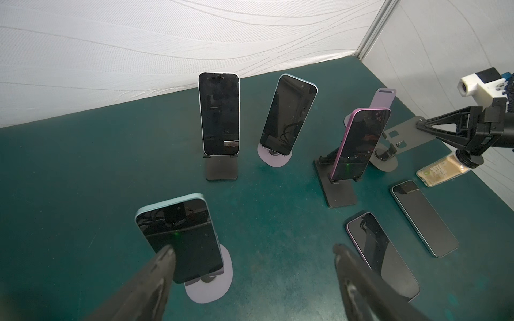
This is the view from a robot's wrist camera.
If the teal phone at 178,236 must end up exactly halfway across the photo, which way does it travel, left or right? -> Right
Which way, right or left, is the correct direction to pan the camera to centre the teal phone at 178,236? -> Left
